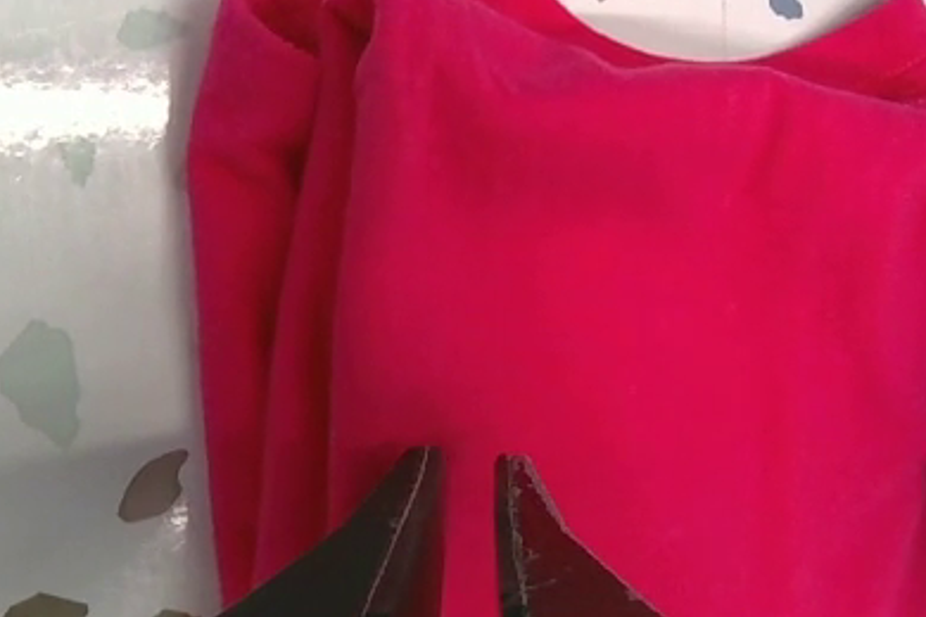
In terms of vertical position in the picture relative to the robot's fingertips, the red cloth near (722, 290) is further up.
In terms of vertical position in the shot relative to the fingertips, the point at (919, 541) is further down.
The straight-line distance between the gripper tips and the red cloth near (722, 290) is 84 millimetres.
